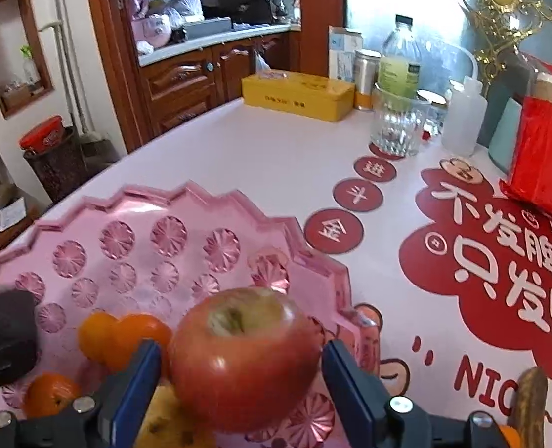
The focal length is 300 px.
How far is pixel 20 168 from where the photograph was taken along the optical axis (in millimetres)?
1021

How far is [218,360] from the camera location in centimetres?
9.6

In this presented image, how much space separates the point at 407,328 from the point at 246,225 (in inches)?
5.62

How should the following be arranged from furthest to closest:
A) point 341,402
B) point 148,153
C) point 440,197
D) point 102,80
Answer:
point 102,80 > point 148,153 > point 440,197 > point 341,402

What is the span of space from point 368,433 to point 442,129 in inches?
20.19

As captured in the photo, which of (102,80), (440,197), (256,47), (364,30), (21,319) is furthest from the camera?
(256,47)

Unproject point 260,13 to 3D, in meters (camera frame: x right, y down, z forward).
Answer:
(-0.053, -1.405, 1.647)

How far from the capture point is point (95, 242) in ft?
0.665

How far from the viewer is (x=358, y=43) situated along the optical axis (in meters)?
0.503

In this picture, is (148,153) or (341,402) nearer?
(341,402)

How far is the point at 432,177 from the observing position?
0.364 meters

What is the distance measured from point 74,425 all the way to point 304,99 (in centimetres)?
50.3

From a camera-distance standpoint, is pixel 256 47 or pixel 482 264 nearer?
pixel 482 264

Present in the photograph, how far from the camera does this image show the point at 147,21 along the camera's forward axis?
0.998 metres

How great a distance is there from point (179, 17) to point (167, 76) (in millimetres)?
339

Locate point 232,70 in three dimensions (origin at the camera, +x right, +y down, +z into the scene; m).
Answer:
(-0.219, -0.866, 1.523)

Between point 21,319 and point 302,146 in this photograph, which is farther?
point 302,146

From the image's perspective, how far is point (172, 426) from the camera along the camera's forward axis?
99mm

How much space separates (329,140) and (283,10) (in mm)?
2086

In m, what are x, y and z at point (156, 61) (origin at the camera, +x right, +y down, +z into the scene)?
(-0.479, -0.717, 1.090)

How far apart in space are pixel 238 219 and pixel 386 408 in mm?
149

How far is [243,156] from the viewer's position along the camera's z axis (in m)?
0.381

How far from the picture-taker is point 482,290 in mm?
231
